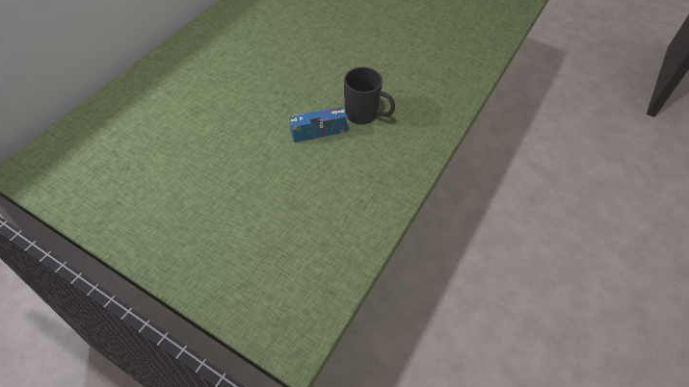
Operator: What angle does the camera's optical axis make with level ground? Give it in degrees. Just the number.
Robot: 55
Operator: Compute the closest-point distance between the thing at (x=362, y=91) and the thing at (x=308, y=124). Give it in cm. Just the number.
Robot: 1.2
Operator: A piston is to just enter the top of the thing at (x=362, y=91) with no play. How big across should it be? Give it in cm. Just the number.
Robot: 7.3
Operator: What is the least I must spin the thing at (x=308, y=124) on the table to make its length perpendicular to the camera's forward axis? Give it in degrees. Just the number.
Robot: 16
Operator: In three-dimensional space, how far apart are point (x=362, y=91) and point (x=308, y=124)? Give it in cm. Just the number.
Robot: 12.9
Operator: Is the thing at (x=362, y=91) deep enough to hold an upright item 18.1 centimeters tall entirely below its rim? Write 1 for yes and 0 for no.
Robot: 0
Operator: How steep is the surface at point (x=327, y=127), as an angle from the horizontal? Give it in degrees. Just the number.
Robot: 90
